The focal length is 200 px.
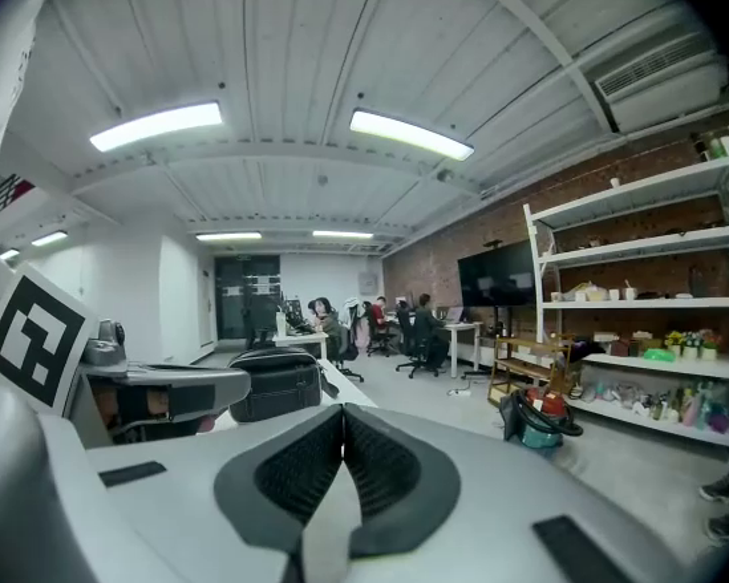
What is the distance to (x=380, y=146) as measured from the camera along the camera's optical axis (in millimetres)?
2048

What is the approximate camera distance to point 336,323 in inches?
97.72

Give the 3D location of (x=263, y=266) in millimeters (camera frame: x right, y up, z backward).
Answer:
(-2512, 664, -4654)

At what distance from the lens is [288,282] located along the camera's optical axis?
4.775m

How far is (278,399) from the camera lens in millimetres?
426

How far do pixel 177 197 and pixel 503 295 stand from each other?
467.4cm

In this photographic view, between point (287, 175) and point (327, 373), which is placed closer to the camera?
point (327, 373)

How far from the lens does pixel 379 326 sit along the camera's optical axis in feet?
12.857

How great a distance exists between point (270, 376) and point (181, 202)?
11.807 feet

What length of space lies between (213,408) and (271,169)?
288.3cm

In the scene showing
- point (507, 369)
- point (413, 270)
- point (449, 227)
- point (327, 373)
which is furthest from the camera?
point (413, 270)

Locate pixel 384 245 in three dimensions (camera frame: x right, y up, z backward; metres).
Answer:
(0.530, 1.226, -5.263)

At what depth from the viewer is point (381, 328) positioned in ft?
12.996

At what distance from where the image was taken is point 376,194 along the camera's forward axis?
3.090 meters

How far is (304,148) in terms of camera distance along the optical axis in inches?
73.11

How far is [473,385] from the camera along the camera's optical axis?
218.9cm

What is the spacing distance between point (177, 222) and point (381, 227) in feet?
13.147

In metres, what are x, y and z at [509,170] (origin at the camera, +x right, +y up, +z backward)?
(2.003, 1.679, -2.281)

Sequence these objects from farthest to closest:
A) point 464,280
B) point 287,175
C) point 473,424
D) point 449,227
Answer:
point 449,227 → point 464,280 → point 287,175 → point 473,424

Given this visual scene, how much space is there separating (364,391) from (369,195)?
9.476ft

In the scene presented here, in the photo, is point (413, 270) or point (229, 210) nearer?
point (229, 210)

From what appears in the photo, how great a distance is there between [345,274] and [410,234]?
1918mm

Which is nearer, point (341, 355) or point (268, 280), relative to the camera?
point (341, 355)
